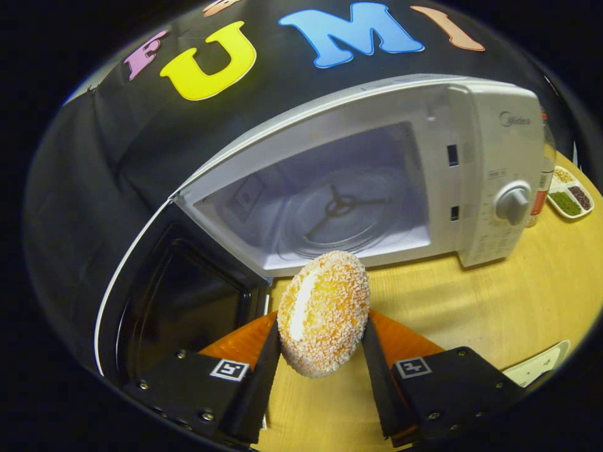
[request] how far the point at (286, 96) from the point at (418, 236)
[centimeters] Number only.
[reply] 46.5
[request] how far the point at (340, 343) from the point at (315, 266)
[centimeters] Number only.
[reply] 5.6
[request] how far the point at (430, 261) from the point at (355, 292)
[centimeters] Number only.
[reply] 19.9
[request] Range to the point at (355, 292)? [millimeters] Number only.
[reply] 110
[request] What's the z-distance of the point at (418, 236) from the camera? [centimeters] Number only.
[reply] 23.2
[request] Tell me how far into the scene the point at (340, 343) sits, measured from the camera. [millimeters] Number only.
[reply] 92
